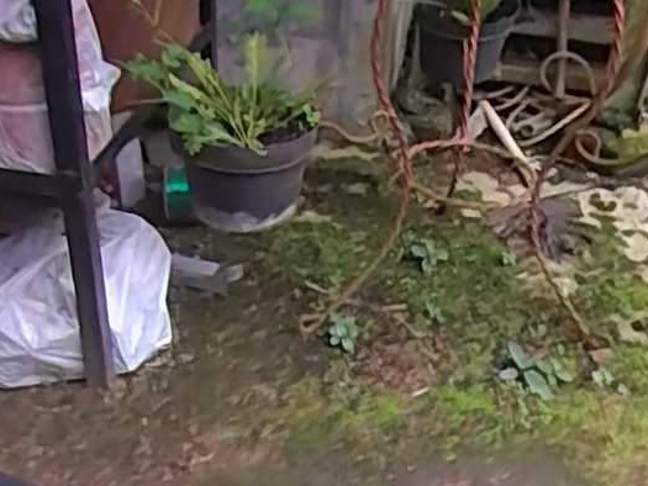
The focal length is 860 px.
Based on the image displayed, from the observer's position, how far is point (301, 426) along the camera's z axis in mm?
1128

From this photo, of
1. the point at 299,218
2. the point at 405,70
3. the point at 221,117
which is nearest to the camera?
the point at 221,117

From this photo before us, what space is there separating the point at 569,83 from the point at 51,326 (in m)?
1.237

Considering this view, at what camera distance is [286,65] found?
3.107 feet

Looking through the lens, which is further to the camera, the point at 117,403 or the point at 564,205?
the point at 564,205

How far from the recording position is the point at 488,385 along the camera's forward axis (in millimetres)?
1193

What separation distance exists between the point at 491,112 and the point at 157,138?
711 mm

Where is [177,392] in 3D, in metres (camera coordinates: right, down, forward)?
(-0.199, 0.203, 1.156)

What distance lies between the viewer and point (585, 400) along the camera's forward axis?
3.869 ft

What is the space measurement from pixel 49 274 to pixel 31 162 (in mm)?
208

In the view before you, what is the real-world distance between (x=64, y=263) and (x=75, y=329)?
3.74 inches

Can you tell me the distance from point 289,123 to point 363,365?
1.278ft

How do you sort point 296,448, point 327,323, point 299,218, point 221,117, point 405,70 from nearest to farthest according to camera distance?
point 221,117, point 296,448, point 327,323, point 299,218, point 405,70

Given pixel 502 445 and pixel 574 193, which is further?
pixel 574 193

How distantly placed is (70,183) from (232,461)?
0.398 metres

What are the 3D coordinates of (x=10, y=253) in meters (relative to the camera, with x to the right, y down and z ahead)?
(-0.442, 0.015, 1.199)

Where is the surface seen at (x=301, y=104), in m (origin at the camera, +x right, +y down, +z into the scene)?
(-0.026, -0.163, 1.006)

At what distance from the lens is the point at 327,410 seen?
1154mm

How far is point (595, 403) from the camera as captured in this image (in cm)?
117.5

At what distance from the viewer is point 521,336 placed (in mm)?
1291

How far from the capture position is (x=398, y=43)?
163.8 centimetres

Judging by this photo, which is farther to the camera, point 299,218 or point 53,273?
point 299,218

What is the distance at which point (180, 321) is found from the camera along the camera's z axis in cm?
128.5
